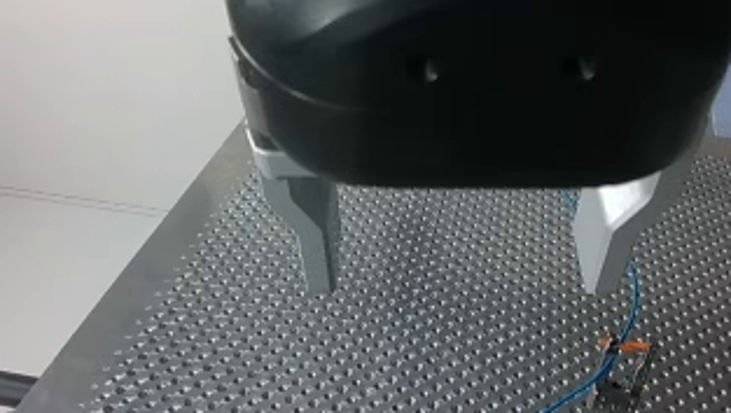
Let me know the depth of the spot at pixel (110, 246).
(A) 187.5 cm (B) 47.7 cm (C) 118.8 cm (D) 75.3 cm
A

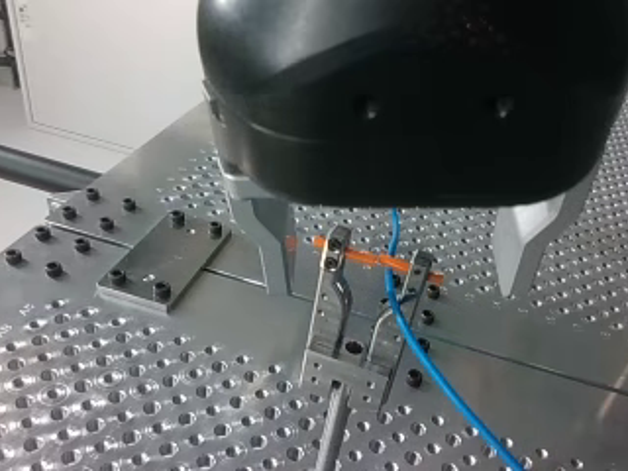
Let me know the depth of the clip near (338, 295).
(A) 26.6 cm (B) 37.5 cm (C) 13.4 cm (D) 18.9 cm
D

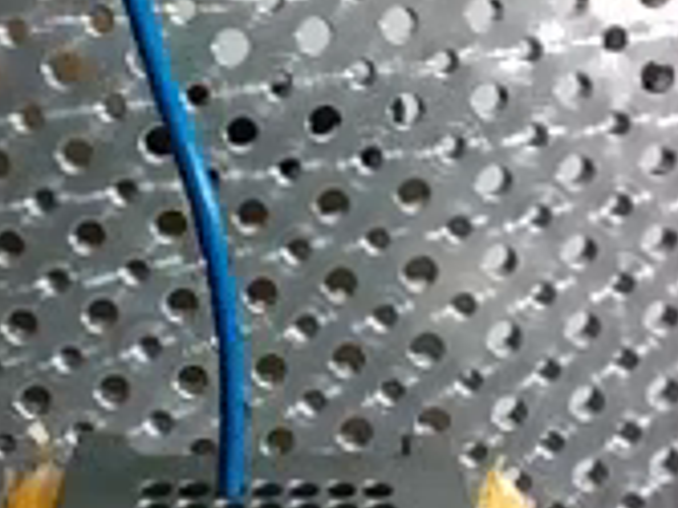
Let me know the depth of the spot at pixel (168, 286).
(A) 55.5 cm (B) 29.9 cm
B

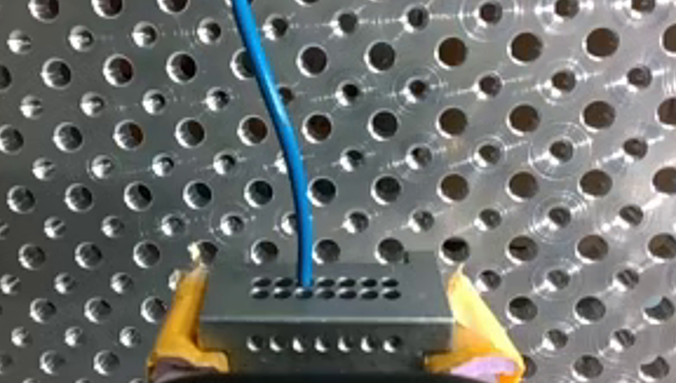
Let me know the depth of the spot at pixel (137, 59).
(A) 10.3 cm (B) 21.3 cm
B

